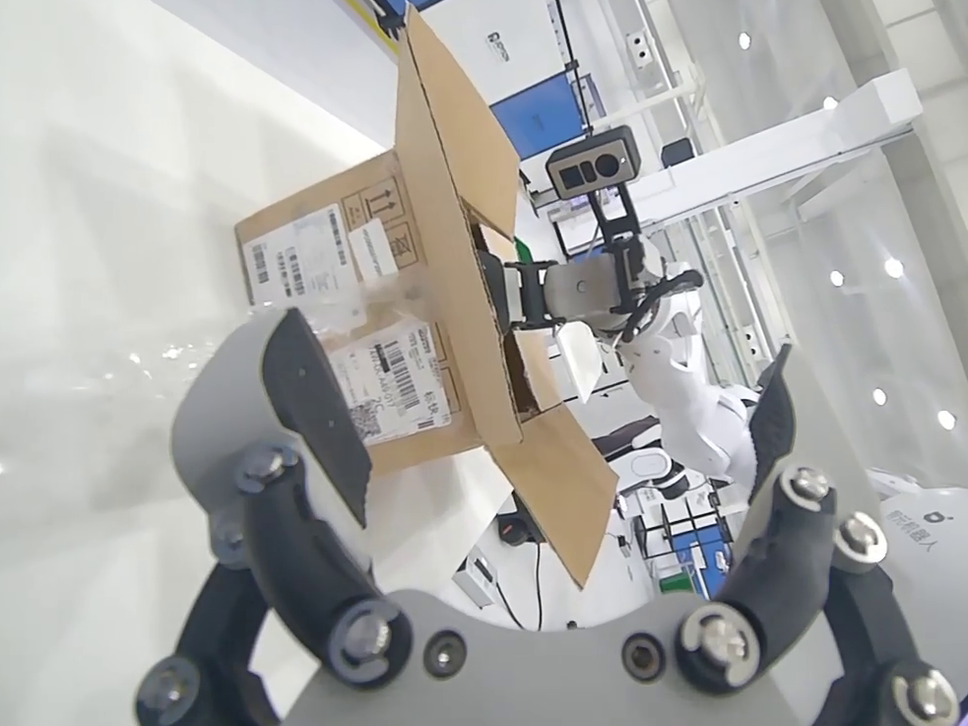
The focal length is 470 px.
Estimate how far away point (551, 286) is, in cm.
34.4
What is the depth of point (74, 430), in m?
0.235
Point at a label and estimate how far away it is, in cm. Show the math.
Position in the image: (387, 372)
Opposite edges: (377, 332), (404, 435)
Size in the image = √((404 - 377)² + (435 - 332)²) = 106 px
Physical size ≈ 8.3 cm
Depth = focal length · physical size / size in the image = 470 · 8.3 / 106 = 36.8 cm
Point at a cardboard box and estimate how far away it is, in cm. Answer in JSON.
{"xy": [378, 246], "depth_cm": 36.3}
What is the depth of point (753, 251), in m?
6.563
